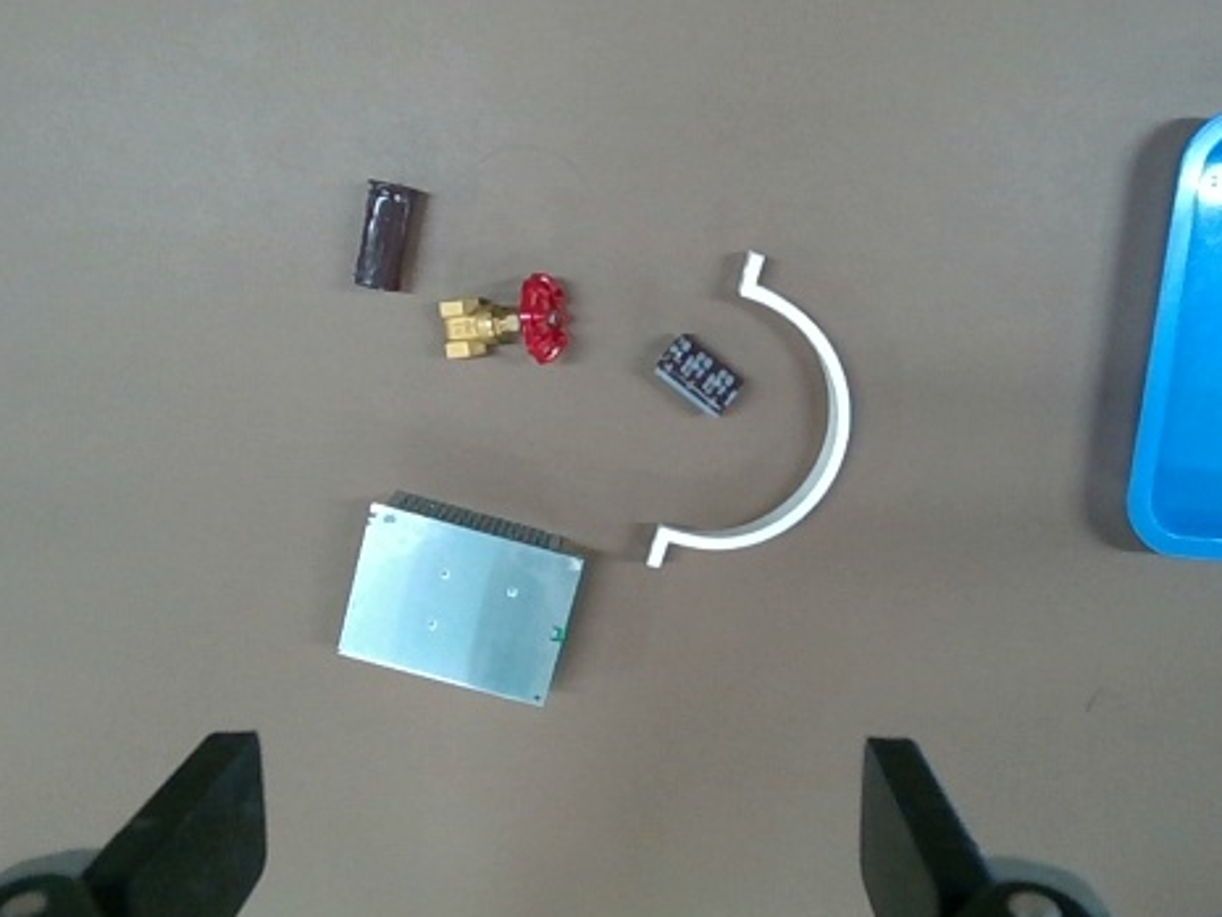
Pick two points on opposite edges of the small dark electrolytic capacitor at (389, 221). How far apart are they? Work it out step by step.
True size ≈ 6.3 cm
Edge pixels: (372, 288), (399, 184)
Size in the image = sqrt((399 - 372)^2 + (288 - 184)^2) = 107 px
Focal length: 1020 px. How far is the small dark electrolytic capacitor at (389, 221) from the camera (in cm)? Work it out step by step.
Depth = focal length * true size / size in the image = 1020 * 6.3 / 107 = 60.1 cm
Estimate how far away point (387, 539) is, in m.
0.604
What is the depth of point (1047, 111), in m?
0.597
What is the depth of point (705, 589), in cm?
64.5
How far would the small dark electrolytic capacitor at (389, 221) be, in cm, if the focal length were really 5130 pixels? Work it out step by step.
Depth = focal length * true size / size in the image = 5130 * 6.3 / 107 = 302.0 cm
